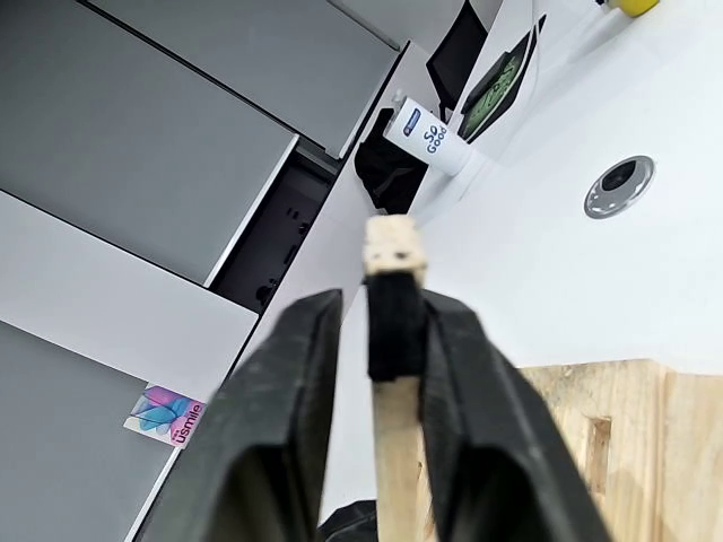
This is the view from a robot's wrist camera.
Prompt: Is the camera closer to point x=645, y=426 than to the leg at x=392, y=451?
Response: No

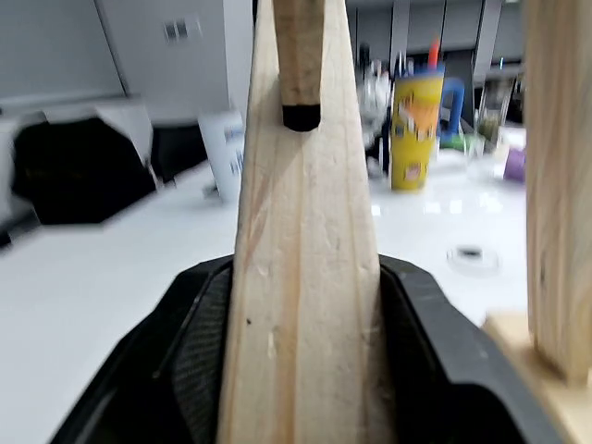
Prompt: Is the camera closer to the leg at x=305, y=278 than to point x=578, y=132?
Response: Yes

